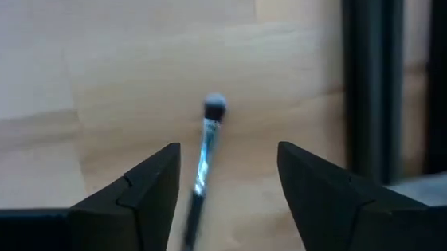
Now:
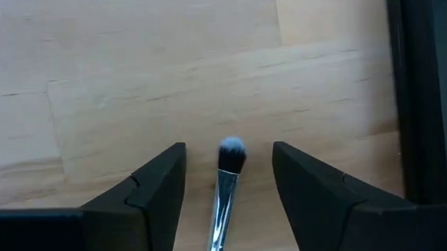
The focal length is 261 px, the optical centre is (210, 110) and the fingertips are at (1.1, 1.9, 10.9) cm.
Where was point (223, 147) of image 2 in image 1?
[208, 102]
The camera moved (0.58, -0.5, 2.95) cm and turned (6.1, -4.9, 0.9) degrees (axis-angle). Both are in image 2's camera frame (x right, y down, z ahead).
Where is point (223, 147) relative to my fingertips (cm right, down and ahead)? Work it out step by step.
In image 1: (208, 102)
Lens distortion: small
Corrected for the turn = (208, 102) rotated by (-6.1, 4.9, -0.9) degrees = (230, 130)
Disparity in y = 130 - 147 = -17 px
Pixels from centre = 130 - 110 = 20 px
Depth = (focal length * move down - pixels from centre * move ahead) / disparity = (261 * (-0.5) - 20 * 2.95) / (-17) = (-130.5 - 59) / (-17) = -189.5 / (-17) = 11.1 cm
Right of the camera = (x - centre x) * depth / focal length = (223 - 210) * 11.1 / 261 = 0.6 cm
Down from the camera = (y - centre y) * depth / focal length = (147 - 110) * 11.1 / 261 = 1.6 cm
Offset = (right, down, depth) - fingertips = (0.6, 1.6, 11.1) - (1.1, 1.9, 10.9) = (-0.5, -0.3, 0.2) cm
Would the fingertips close on that exact spot? yes
